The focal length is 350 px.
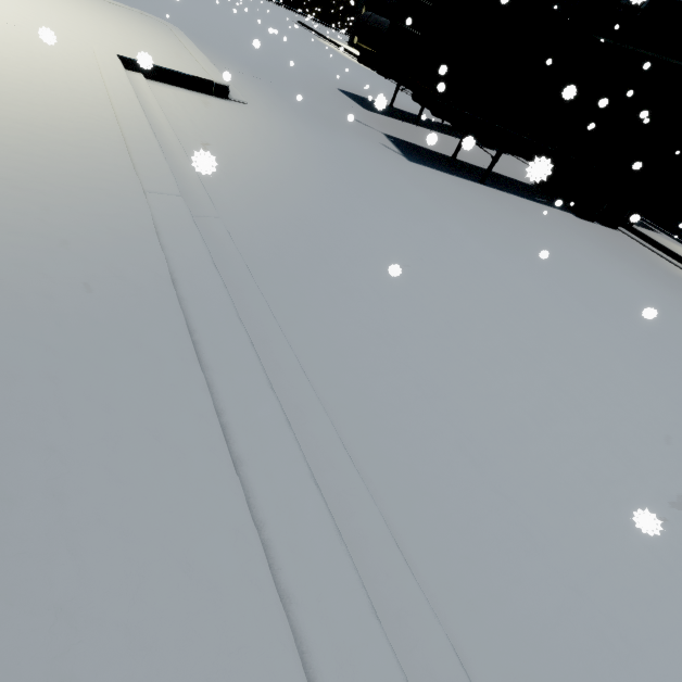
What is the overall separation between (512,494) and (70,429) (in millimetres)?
2851

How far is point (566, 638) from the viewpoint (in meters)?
2.03

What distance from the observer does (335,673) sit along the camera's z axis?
1.34 m

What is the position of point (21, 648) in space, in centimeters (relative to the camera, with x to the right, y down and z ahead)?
(-106, 102, 114)

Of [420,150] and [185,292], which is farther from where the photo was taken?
[420,150]

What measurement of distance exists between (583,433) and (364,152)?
7.31 m

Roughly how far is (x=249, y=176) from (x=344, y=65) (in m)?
20.4

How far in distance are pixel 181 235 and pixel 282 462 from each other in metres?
2.19

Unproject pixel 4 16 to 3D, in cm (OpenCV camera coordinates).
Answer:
(-528, -510, 544)

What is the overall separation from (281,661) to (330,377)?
176 centimetres

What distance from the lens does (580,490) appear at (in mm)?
2891

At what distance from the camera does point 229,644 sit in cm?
132

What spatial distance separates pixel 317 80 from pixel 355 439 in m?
14.9

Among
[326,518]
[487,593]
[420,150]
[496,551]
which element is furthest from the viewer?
[420,150]

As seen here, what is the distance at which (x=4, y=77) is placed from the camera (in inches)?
157

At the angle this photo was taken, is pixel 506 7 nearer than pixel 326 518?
No

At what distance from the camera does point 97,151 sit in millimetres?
3505

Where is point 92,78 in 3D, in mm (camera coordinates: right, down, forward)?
(-3483, -3684, 4867)

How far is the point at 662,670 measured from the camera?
2081 mm

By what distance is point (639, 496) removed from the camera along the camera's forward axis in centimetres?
307

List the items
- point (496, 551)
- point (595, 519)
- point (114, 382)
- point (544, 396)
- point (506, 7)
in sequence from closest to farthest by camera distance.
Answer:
point (114, 382)
point (496, 551)
point (595, 519)
point (544, 396)
point (506, 7)

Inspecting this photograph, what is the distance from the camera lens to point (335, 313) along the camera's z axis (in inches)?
135

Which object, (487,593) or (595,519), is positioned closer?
(487,593)
